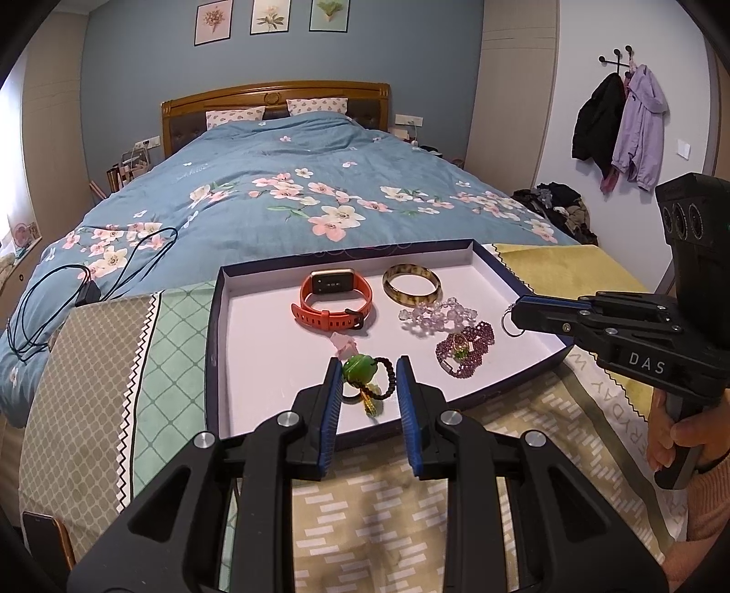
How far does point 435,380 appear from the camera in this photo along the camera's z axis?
0.208 m

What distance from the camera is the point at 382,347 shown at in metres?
0.231

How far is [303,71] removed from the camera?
5.290ft

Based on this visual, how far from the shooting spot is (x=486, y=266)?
32.2 cm

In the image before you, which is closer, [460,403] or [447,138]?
[460,403]

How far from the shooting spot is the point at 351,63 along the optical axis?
1.659 meters

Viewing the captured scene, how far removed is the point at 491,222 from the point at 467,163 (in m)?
2.124

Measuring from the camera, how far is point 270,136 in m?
1.410

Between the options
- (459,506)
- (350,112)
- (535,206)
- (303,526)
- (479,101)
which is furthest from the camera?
(479,101)

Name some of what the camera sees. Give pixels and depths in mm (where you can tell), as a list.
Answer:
- amber bangle (411, 283)
- purple bead bracelet (465, 346)
- orange smartwatch (335, 305)
- clear bead bracelet (435, 316)
- phone (46, 529)
- shallow white tray (214, 342): 188 mm

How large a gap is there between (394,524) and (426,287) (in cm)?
23.2

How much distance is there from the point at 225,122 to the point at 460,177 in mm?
1580

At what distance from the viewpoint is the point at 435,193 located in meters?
0.877

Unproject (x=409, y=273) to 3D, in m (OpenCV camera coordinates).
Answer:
(0.047, -0.023, 0.317)

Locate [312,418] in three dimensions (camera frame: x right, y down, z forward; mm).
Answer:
(-18, 40, 83)

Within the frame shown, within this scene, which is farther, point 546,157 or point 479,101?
point 479,101

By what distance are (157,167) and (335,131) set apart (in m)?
1.086

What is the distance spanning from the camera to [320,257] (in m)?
0.285
